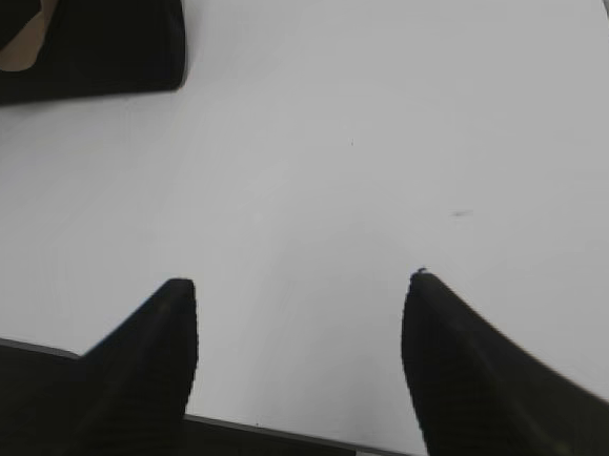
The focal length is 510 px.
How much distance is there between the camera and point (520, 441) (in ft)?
0.214

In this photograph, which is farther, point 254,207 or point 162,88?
point 162,88

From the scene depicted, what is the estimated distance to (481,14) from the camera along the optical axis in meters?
0.510

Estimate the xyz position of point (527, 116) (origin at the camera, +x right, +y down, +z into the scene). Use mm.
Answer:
(193, -97, 446)

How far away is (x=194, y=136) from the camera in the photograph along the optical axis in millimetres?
413

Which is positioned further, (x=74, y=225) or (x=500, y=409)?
(x=74, y=225)

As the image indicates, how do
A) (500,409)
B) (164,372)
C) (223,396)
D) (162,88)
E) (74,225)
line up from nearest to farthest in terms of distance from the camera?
(500,409)
(164,372)
(223,396)
(74,225)
(162,88)

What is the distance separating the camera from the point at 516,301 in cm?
36.1

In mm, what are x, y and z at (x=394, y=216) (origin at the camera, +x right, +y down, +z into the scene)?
(68, -8, 388)

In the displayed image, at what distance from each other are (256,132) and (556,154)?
24.9 centimetres

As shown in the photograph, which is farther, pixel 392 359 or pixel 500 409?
pixel 392 359

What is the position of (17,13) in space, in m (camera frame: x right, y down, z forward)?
(-0.204, -0.153, 0.366)

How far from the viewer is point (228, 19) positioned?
0.483 m

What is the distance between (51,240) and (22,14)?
0.163 metres

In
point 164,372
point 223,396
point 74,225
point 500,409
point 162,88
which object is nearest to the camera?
point 500,409

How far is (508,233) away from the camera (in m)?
0.387

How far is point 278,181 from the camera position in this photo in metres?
0.396

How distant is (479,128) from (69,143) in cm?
33.2

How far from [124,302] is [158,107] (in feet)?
0.557

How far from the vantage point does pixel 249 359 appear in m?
0.328

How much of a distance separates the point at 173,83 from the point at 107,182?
4.10 inches

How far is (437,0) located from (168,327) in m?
0.512

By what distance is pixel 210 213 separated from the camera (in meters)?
0.379
